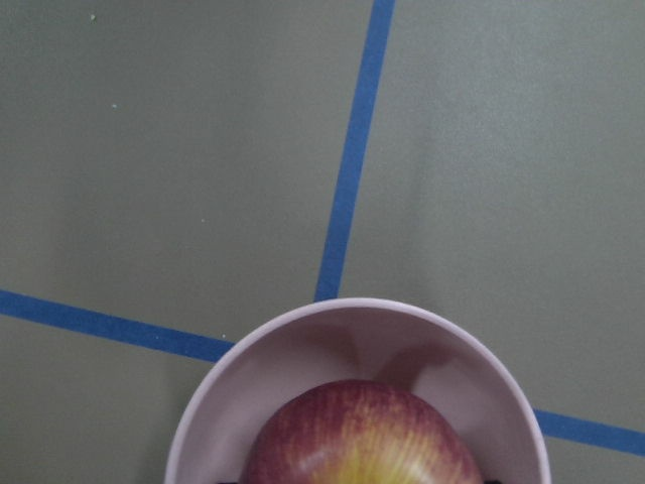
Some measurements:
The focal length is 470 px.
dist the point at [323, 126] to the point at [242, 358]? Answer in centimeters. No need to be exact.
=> about 11 centimeters
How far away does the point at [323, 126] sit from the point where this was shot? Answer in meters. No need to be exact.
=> about 0.21 meters
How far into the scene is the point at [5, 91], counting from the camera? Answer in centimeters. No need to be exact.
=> about 21 centimeters
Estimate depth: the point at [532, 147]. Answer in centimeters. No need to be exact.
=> about 21 centimeters
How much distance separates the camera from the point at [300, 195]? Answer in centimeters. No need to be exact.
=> about 21 centimeters
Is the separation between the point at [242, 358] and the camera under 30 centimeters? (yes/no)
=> yes
